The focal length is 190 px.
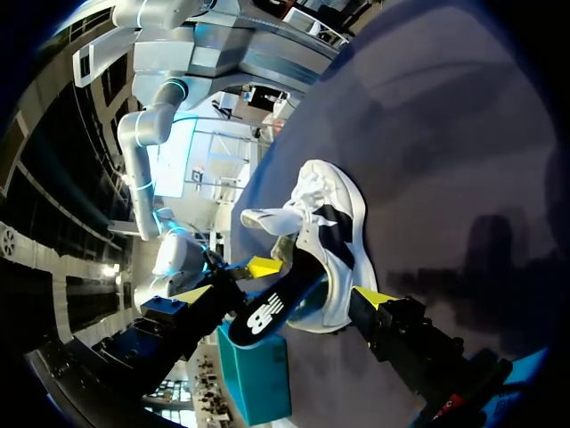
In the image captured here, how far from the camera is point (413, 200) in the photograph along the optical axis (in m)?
0.195

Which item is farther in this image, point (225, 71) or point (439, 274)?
point (225, 71)

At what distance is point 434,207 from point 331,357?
308mm

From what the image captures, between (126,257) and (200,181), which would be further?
(126,257)

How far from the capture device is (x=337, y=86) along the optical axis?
33.5cm

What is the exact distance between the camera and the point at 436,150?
0.532 feet

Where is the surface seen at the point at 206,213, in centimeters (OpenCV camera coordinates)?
(-216.9, -14.0, 499.9)

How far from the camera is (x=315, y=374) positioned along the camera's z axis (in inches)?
11.94

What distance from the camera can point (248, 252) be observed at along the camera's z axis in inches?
30.32

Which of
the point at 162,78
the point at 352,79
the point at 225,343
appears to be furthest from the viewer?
the point at 225,343

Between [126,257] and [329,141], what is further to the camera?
[126,257]

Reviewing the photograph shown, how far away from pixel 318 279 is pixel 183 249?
27.3 cm

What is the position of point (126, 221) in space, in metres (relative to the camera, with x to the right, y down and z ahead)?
(-6.126, 0.117, 5.451)

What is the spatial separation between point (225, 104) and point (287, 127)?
2776 millimetres

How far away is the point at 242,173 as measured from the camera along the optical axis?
3.578 metres

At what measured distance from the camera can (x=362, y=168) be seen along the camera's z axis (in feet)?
0.916

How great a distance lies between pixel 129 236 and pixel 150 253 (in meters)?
1.210

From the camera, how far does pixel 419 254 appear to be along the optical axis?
0.180 m

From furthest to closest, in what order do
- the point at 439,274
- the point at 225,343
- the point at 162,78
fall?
the point at 225,343 → the point at 162,78 → the point at 439,274

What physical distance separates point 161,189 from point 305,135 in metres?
1.923

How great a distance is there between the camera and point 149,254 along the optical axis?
6.139 meters

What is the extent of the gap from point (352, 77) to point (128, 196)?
8.216 meters

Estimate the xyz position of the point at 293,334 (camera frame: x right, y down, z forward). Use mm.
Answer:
(25, 288, 405)
